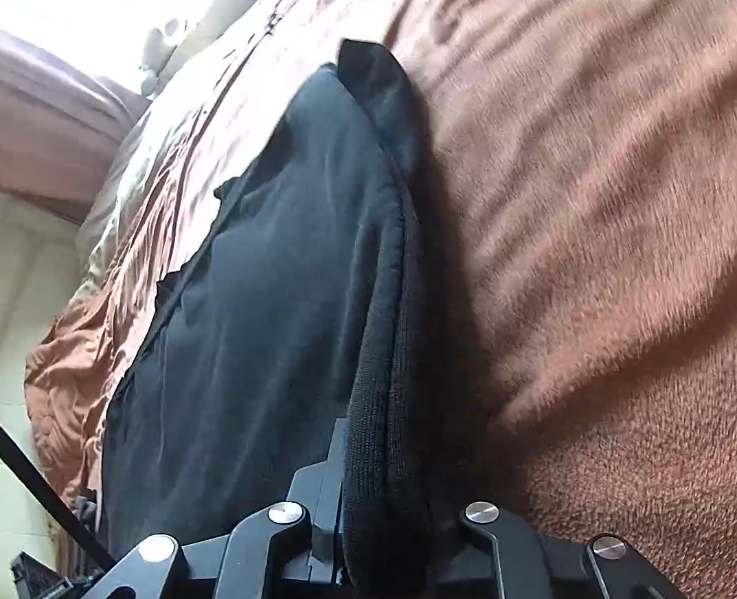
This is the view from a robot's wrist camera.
1. Distance of the surface at column 472, row 187 from the lens in inches? No need to be exact. Just the number.
6
2. Compare the depth of the surface at column 558, row 73 and the surface at column 212, row 32; which is closer to the camera?
surface at column 558, row 73
3. What's the camera depth reading for the surface at column 579, row 39 in inches? No need to be exact. Just the number.
5
4. Is the surface at column 515, row 133 at less than 10 in from the camera? Yes or no?
yes
